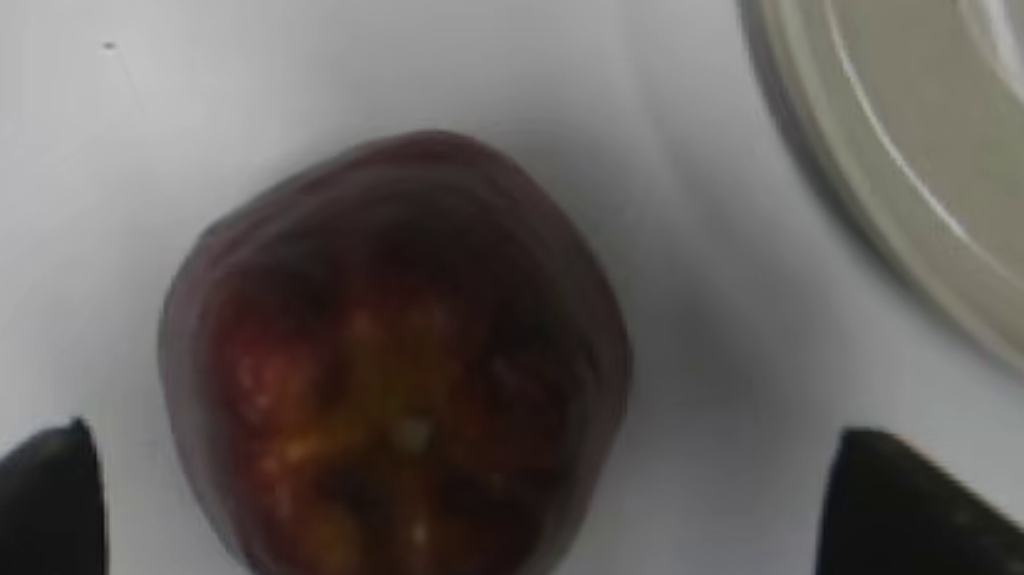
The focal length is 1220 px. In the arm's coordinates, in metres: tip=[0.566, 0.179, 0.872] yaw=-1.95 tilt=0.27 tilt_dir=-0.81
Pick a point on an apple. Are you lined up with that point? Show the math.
Apple: pixel (397, 370)
Where the gripper would land: (426, 422)
Offset right in the image ≈ -0.004 m
Offset up in the image ≈ 0.006 m
Image right, in the arm's axes = (cos(yaw), sin(yaw)) = (cos(-1.95), sin(-1.95)) = (-0.370, -0.929)
Image up, in the arm's axes = (-sin(yaw), cos(yaw)) = (0.929, -0.370)
Move = offset right * image right + offset up * image up = -0.004 * (-0.370, -0.929) + 0.006 * (0.929, -0.370) = (0.007, 0.001) m
New position = tip + move = (0.566, 0.179) + (0.007, 0.001) = (0.573, 0.180) m
Length of the move = sqrt(0.007^2 + 0.001^2) = 0.007 m
Lined up (within 0.02 m)? 0.007 < 0.02, so yes
